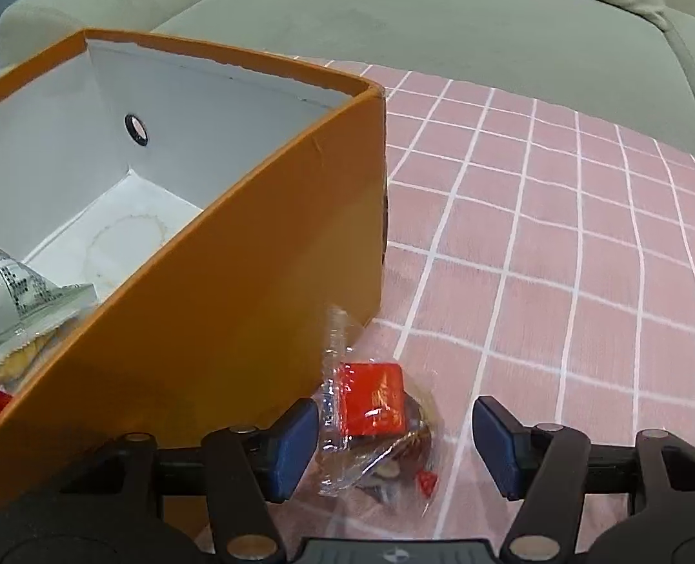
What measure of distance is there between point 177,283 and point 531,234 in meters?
0.207

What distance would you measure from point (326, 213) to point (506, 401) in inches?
4.44

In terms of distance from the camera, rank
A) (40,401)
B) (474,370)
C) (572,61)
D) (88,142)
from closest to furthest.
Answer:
(40,401) → (474,370) → (88,142) → (572,61)

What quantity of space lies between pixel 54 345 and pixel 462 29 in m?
0.475

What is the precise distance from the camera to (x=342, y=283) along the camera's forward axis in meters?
0.178

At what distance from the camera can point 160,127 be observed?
248 millimetres

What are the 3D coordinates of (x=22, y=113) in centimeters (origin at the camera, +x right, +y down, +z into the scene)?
(-19.1, -9.7, 22.0)

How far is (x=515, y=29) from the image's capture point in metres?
0.460

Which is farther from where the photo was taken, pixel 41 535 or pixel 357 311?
pixel 357 311

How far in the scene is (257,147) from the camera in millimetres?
205

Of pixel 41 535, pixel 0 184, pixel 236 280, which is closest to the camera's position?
pixel 41 535

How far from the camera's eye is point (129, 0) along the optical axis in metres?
0.575

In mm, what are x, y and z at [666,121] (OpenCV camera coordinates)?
(305, -160, 374)

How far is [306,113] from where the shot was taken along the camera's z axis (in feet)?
0.558

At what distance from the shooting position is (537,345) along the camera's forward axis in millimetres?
211

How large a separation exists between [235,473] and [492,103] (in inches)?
14.35

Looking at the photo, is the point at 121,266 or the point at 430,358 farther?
the point at 121,266

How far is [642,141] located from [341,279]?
1.055 feet

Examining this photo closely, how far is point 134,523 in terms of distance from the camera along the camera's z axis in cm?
6.3

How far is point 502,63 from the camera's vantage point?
0.416 metres

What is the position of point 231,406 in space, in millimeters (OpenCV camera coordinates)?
(-37, 39, 146)

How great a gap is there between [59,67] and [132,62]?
5.4cm

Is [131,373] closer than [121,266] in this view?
Yes
